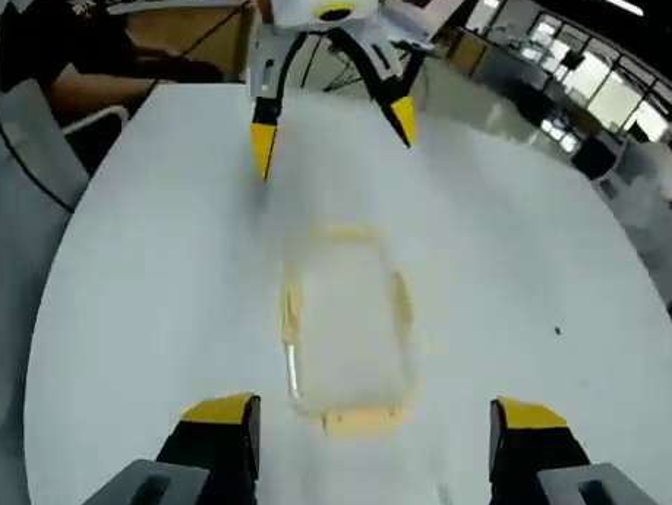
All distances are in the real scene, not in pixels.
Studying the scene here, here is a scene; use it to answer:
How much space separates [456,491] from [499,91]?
5.399 m

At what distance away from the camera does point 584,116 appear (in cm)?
348.7

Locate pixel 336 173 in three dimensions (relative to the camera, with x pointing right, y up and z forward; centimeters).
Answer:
(-0.1, 10.2, 39.1)

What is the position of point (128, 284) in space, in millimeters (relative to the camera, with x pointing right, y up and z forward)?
(-190, -26, 235)

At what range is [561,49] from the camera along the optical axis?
11.470 ft

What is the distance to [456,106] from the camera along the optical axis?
115.49 inches

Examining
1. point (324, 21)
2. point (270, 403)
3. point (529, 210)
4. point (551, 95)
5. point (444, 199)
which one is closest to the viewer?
point (324, 21)

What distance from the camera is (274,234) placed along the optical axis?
307 mm

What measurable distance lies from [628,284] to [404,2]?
83.4 centimetres

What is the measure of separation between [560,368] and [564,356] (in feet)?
0.074

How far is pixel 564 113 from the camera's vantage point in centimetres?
381.8

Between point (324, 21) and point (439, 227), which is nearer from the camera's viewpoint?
point (324, 21)

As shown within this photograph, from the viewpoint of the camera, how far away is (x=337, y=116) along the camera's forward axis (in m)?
0.496

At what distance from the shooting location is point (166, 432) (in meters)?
0.174

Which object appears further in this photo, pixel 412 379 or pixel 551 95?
pixel 551 95

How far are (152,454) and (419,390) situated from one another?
0.222 metres

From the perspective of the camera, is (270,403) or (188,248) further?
(188,248)

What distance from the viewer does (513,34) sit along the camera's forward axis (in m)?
3.768

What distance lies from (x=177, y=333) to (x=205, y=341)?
0.025 meters

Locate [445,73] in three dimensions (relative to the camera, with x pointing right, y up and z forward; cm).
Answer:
(150.3, 260.1, 373.1)

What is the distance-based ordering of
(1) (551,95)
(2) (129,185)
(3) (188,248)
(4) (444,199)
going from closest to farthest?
(3) (188,248) < (2) (129,185) < (4) (444,199) < (1) (551,95)

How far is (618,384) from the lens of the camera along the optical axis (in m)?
0.279

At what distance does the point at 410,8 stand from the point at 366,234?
57.9 cm
